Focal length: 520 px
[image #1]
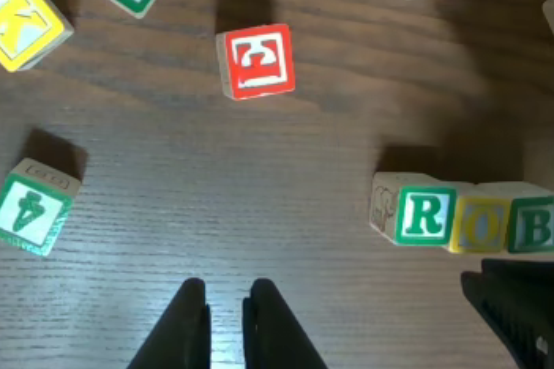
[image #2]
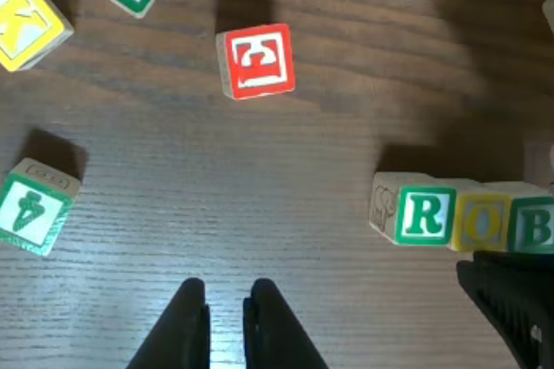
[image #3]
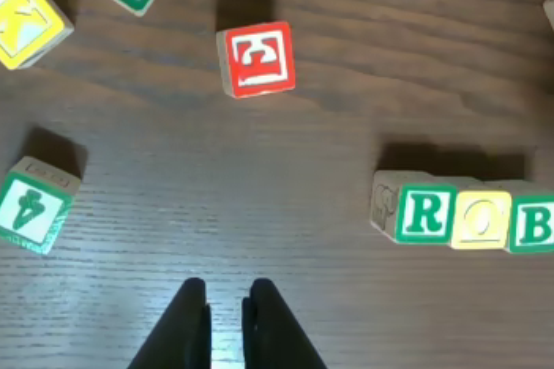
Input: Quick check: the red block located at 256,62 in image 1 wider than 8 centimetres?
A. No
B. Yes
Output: A. No
